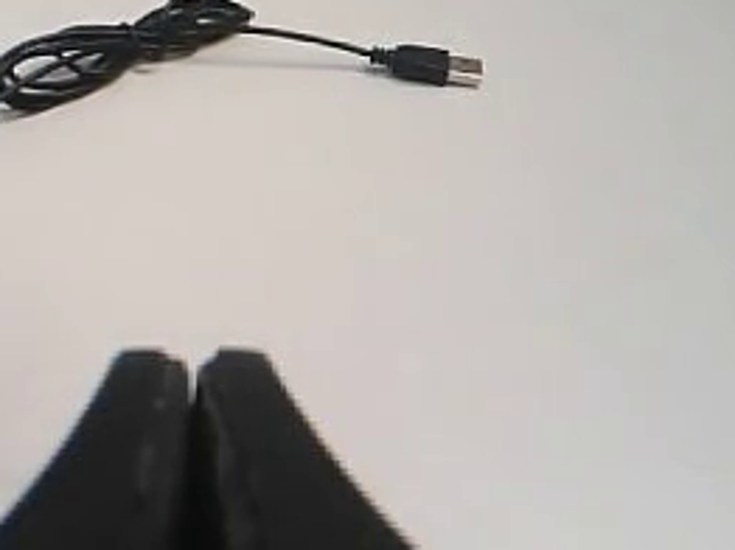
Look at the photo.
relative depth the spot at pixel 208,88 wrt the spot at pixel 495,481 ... 11 cm
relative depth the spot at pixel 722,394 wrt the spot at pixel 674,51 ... -14 cm
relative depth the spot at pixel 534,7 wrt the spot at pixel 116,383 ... 42 cm
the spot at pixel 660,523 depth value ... 34 cm
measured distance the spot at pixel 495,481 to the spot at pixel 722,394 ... 7 cm
